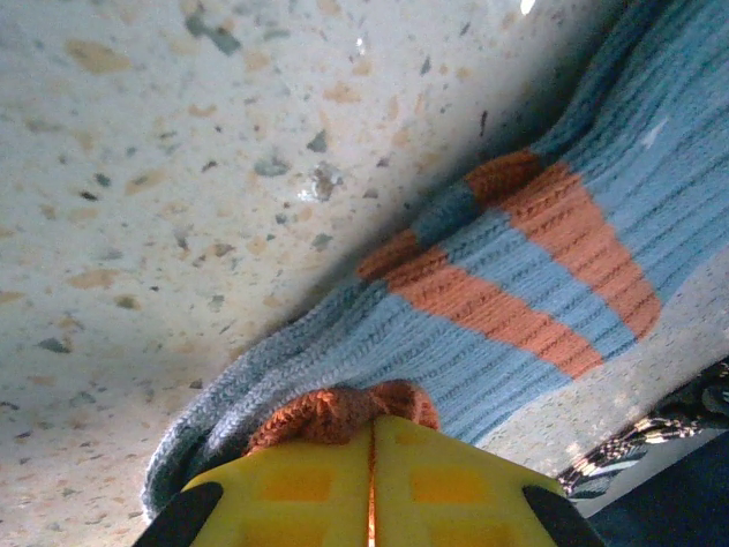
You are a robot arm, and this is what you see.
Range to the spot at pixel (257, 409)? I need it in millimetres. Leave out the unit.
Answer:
72
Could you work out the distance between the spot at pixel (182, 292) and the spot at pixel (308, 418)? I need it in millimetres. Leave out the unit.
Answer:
30
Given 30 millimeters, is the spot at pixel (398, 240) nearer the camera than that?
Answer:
No
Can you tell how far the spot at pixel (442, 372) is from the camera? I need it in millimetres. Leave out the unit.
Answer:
88
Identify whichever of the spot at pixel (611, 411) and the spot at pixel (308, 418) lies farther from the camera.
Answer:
spot at pixel (611, 411)
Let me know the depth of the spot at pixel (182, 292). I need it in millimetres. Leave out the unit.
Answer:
61
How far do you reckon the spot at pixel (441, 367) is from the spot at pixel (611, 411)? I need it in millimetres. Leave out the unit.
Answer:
181
